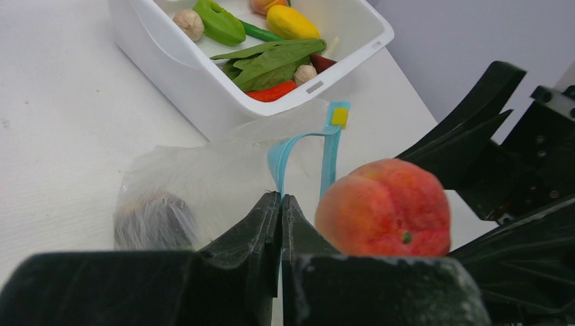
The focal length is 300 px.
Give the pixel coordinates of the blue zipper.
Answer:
(331, 156)

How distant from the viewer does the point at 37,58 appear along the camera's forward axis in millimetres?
374

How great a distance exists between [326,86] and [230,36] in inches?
9.62

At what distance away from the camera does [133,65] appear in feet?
1.413

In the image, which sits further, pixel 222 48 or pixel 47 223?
pixel 222 48

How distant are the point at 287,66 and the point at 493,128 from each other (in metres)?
0.390

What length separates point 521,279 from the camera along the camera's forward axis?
0.499ft

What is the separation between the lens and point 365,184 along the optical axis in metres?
0.156

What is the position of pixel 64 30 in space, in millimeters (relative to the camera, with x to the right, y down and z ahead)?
(-319, -191, 409)

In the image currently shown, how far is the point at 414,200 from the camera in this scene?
0.152 meters

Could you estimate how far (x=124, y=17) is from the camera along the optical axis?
359mm

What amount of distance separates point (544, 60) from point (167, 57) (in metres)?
0.738

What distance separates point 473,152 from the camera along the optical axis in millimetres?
217

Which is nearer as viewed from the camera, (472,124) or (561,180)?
(561,180)

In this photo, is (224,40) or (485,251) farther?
(224,40)

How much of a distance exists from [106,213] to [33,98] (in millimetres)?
170

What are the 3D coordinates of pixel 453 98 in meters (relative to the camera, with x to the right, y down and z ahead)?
(0.426, -0.178, 0.767)

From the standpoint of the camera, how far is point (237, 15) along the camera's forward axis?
1.966 ft
